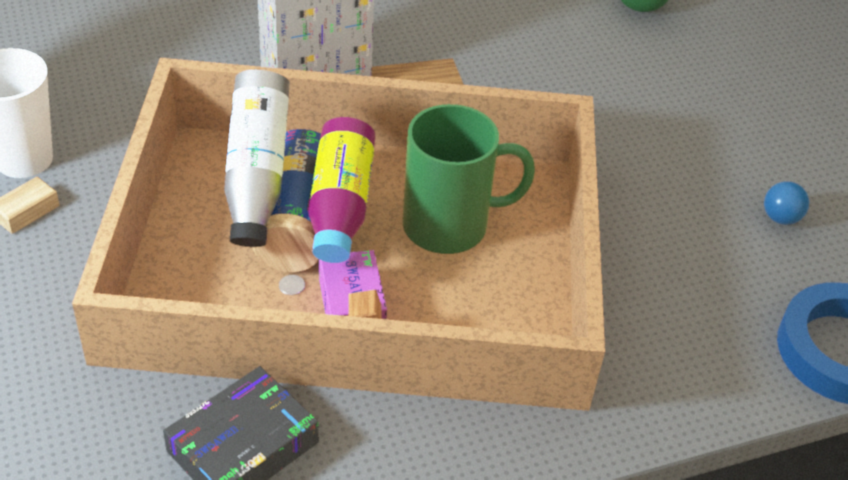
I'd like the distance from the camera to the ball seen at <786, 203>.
Roughly 108.2 centimeters
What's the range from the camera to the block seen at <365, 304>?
Roughly 93.5 centimeters
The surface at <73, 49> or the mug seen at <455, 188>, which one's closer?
The mug seen at <455, 188>
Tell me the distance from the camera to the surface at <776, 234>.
Roughly 110.0 centimeters
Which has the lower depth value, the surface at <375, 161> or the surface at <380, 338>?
The surface at <380, 338>
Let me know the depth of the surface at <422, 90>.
Roughly 109.6 centimeters
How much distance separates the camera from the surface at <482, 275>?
Roughly 103.9 centimeters
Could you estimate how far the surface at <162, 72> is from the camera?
Roughly 109.1 centimeters
